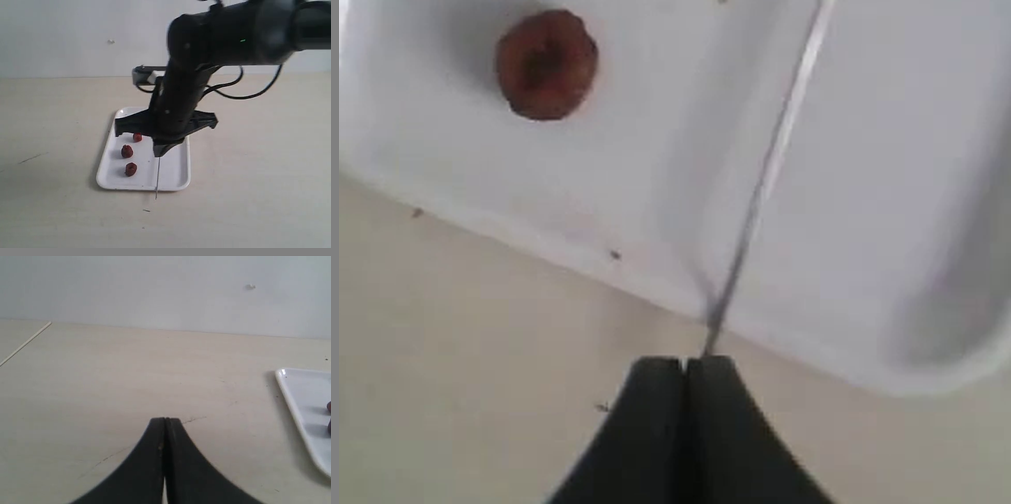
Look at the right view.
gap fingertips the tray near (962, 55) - 13 centimeters
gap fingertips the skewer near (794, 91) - 11 centimeters
